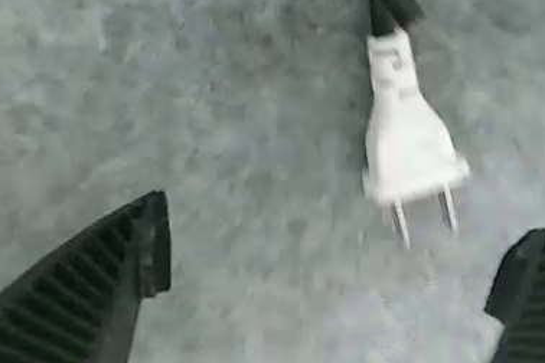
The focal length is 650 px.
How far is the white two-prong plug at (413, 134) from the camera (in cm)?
15.7
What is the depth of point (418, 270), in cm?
18.3
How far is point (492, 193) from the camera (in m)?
0.178
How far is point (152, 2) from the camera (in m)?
0.147
